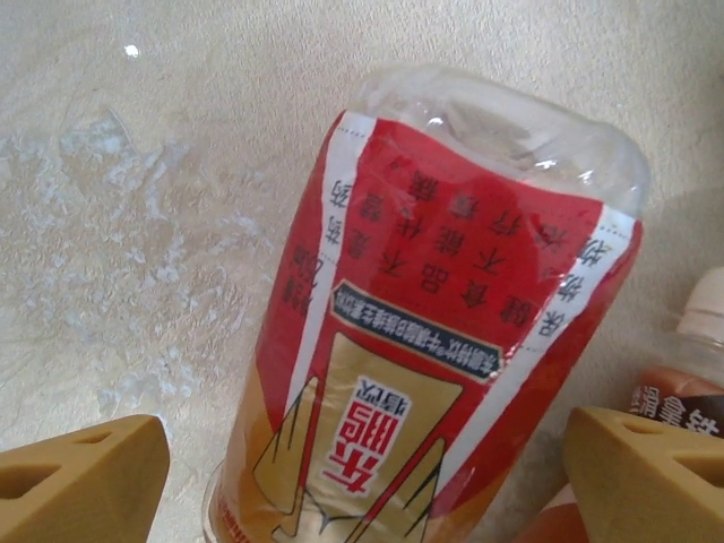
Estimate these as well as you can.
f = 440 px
Suppose you stand behind the camera facing the same way. Which shoulder, right or left, is the red-labelled bottle at (x=677, y=393) farther from?
[A] left
[B] right
A
If the red-labelled bottle at (x=677, y=393) were shoved to the left across the picture, would it head toward the edge or the middle?
[A] the middle
[B] the edge
A
